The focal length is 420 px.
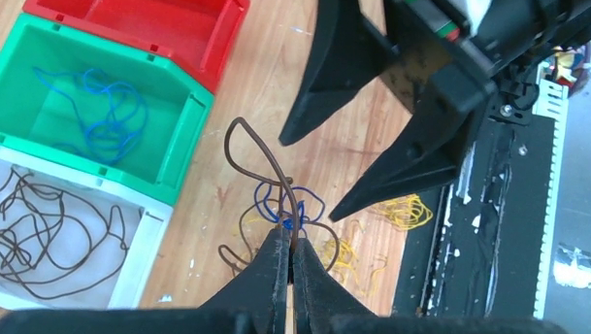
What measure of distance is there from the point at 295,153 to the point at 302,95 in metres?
0.21

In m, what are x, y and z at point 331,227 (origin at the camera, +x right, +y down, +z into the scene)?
(0.038, 0.065, 0.445)

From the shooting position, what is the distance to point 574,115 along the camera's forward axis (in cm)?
52.1

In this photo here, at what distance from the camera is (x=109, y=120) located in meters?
0.44

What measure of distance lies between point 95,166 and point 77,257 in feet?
0.36

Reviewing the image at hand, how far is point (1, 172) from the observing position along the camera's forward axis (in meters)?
0.39

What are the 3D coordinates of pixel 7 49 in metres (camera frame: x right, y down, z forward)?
(-0.253, -0.103, 0.368)

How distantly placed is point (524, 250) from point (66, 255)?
48.4cm

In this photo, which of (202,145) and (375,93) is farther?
(375,93)

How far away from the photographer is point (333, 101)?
0.27 m

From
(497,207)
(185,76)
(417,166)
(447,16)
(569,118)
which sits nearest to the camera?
(447,16)

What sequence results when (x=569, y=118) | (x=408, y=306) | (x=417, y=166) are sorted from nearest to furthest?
(x=417, y=166), (x=408, y=306), (x=569, y=118)

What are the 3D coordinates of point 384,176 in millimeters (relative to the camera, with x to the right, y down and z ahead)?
(46, 5, 218)

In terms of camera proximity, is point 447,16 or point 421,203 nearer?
point 447,16

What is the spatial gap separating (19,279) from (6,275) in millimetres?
14

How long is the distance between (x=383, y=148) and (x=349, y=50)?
25.0 centimetres

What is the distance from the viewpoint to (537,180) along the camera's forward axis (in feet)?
1.60

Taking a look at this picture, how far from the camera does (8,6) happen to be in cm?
46.2

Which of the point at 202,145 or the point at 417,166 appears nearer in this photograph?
the point at 417,166

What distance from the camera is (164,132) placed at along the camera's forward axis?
0.45 meters

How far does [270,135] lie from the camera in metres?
0.46

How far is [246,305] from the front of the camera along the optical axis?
0.08 m

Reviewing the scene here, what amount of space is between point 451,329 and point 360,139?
448mm
